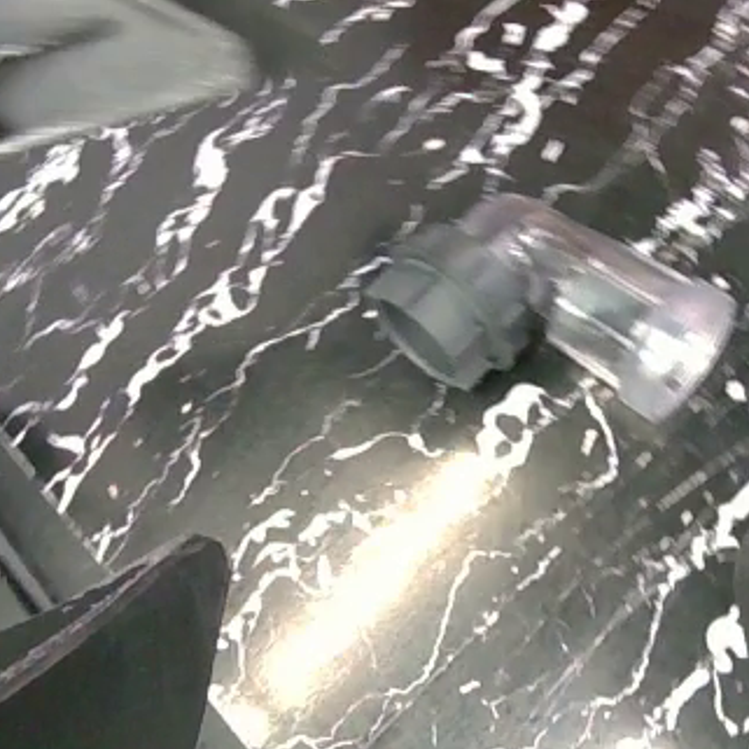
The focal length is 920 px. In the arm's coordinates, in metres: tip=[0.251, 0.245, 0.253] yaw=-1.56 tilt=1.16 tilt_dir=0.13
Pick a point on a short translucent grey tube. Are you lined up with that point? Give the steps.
Short translucent grey tube: pixel (460, 297)
Where the gripper would land if it went straight down: (629, 626)
Offset right in the picture ≈ -0.054 m
Offset up in the picture ≈ 0.123 m
Picture right, in the arm's axes = (cos(yaw), sin(yaw)) = (cos(-1.56), sin(-1.56)) = (0.011, -1.000)
Picture up, in the arm's axes = (-sin(yaw), cos(yaw)) = (1.000, 0.011)
Move = offset right × picture right + offset up × picture up = -0.054 × (0.011, -1.000) + 0.123 × (1.000, 0.011) = (0.122, 0.055) m
Goal = tip + move = (0.251, 0.245) + (0.122, 0.055) = (0.373, 0.300) m
Length of the move = √(0.122² + 0.055²) = 0.134 m
Lined up (within 0.02 m)? 0.134 ≥ 0.02, so no
